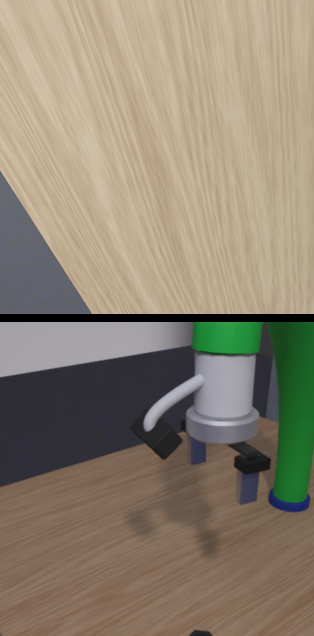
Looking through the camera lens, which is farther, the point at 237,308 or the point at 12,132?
the point at 237,308

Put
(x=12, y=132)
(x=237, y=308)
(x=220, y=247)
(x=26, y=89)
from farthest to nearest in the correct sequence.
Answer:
(x=237, y=308) → (x=220, y=247) → (x=12, y=132) → (x=26, y=89)

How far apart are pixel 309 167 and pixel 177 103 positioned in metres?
0.159

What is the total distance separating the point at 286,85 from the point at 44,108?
21.5cm

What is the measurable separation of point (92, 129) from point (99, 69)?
0.065 metres

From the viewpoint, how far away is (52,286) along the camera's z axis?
1.988 metres

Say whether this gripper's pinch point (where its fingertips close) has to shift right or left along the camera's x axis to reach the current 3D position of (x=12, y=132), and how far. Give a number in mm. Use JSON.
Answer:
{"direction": "left", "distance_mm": 141}

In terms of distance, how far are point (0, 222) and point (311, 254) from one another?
1394mm

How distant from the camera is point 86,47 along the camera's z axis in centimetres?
35.9

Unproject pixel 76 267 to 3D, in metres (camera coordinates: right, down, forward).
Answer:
(-0.101, 0.140, 0.558)

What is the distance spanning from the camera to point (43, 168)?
1.460ft

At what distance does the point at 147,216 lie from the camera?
497mm

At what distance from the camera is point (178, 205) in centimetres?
48.6

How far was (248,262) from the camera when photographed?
56.0cm

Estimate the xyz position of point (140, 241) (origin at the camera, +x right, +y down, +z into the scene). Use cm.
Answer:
(-1.9, 10.0, 52.6)

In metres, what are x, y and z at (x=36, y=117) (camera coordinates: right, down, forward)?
(-0.111, -0.036, 0.403)

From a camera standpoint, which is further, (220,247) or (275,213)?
(220,247)

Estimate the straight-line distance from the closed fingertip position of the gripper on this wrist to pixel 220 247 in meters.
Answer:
0.446

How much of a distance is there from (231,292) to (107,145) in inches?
11.83

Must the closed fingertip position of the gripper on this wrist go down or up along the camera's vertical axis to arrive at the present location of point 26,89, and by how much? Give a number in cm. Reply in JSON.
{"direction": "up", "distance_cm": 7.5}

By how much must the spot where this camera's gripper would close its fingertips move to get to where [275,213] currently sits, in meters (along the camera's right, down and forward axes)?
(0.127, 0.047, 0.393)

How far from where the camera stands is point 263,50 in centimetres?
36.7

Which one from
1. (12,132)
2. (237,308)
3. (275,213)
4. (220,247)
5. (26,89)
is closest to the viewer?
(26,89)

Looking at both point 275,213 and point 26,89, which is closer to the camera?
point 26,89

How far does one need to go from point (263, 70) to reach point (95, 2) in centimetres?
15.1

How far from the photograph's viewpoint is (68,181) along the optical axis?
0.458 metres

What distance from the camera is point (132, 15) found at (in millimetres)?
343
